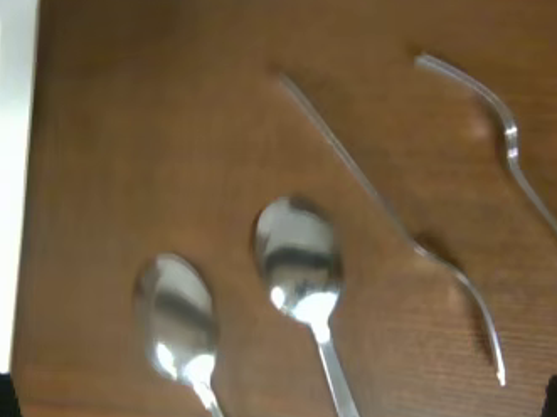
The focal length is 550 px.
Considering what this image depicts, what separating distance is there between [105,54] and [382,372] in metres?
0.227

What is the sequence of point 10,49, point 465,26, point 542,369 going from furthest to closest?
1. point 465,26
2. point 542,369
3. point 10,49

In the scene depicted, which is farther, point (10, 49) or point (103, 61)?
point (103, 61)

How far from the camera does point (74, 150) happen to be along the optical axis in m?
0.297

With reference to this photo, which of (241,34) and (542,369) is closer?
(542,369)

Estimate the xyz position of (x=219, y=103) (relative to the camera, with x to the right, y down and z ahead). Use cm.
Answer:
(-3.2, -5.7, 29.7)

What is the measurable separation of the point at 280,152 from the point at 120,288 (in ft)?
0.365

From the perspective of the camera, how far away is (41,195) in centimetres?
29.5

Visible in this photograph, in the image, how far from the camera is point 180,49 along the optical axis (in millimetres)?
301

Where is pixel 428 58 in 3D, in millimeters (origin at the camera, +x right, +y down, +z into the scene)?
(81, -82, 295)

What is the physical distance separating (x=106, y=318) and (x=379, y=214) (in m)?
0.153

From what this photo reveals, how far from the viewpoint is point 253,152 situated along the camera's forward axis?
293 mm

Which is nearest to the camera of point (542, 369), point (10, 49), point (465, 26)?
point (10, 49)

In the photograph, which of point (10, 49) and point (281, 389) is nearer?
point (10, 49)

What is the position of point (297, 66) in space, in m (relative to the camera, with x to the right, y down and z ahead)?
(0.010, -0.078, 0.298)

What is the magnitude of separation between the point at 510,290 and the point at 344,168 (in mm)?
105

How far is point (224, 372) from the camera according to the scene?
281 mm

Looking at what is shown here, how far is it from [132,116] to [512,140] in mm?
205

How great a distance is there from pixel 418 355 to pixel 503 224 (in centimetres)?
8.1

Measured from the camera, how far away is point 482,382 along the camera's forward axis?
0.904ft

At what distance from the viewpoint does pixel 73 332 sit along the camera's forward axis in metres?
0.286

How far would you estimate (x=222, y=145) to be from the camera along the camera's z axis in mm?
294

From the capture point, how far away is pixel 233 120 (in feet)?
0.970
